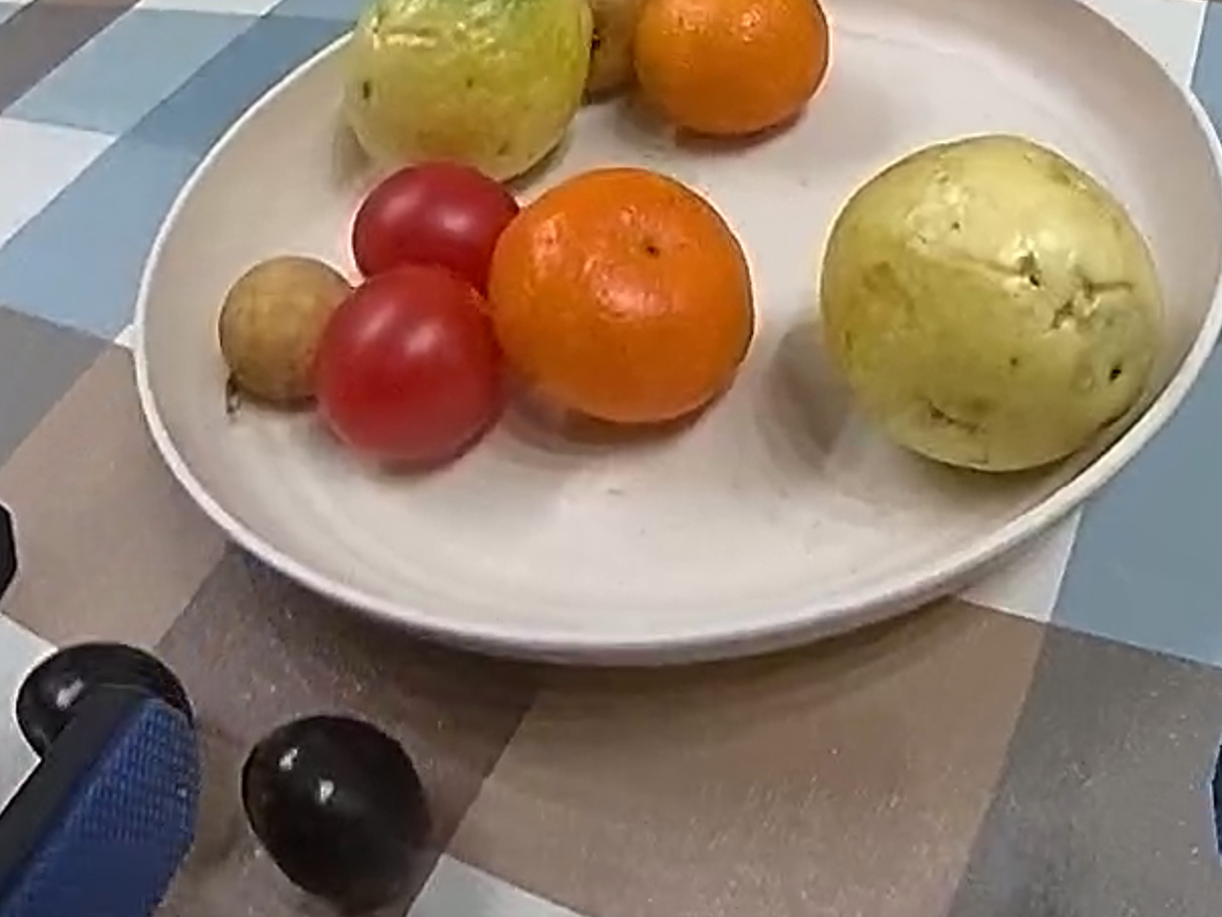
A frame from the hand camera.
The small brown fruit at [283, 303] is not as close as the orange at [621, 285] to which side edge of the photo, left or right?
(A) right
(B) left
-> A
Working right-to-left across the frame, which of the small brown fruit at [283, 303] and the orange at [621, 285] gets handled last, the small brown fruit at [283, 303] or the orange at [621, 285]?
(A) the small brown fruit
(B) the orange
-> A
